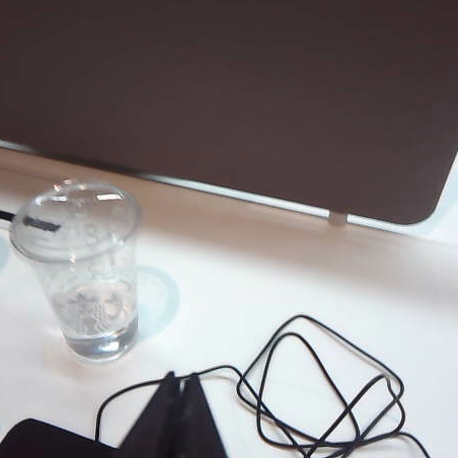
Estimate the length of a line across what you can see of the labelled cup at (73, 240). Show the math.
Real size ≈ 15.0 cm
Endpoints: (72, 348), (75, 180)
Apparent size = √((75 - 72)² + (348 - 180)²) = 168 px
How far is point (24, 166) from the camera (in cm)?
67.0
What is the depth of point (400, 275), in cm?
51.2
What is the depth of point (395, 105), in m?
0.440
